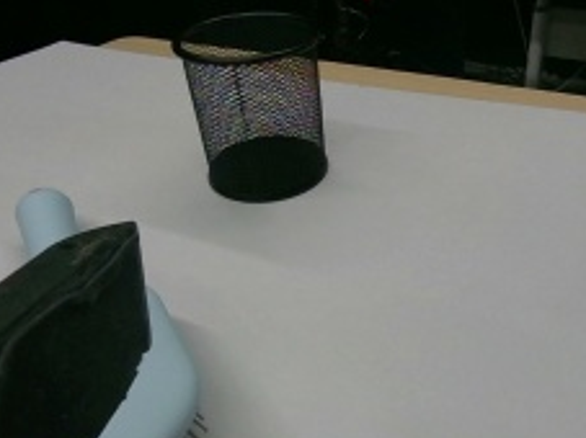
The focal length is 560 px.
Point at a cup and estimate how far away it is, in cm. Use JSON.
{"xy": [282, 127], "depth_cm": 33.8}
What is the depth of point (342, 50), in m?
2.081
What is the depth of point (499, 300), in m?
0.281
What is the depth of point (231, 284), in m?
0.298
